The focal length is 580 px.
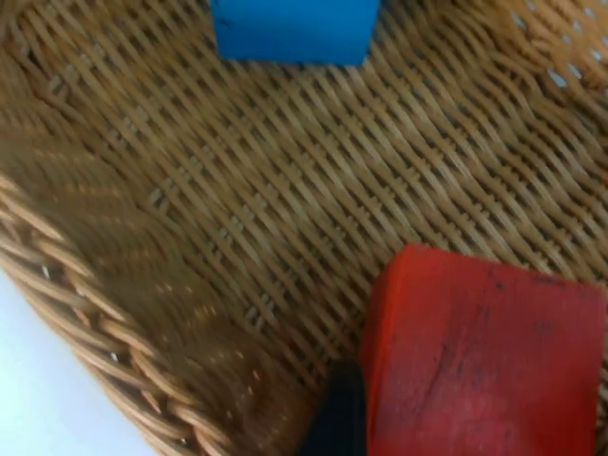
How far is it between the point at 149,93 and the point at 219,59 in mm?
26

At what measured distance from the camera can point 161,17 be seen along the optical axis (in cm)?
20.1

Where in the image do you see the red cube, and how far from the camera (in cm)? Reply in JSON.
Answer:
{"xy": [484, 362], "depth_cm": 13.0}

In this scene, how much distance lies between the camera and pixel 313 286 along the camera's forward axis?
0.18 meters

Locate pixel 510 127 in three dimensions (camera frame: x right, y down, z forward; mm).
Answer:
(69, -38, 199)

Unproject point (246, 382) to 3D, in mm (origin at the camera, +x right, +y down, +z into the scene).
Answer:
(-16, 37, 151)

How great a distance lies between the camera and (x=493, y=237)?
0.624 ft

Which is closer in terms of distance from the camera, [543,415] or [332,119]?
[543,415]

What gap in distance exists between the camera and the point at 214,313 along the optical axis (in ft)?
0.56

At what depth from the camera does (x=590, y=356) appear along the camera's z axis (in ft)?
0.43

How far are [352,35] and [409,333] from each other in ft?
0.33

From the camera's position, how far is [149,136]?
190mm

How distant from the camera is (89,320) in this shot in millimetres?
126

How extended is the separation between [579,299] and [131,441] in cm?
13.5

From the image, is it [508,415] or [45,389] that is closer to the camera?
[508,415]

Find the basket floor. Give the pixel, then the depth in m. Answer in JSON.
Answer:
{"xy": [284, 209], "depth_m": 0.188}

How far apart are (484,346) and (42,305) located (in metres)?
0.10

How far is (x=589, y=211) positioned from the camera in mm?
195

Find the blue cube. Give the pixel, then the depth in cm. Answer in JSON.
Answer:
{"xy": [290, 28], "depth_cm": 17.9}
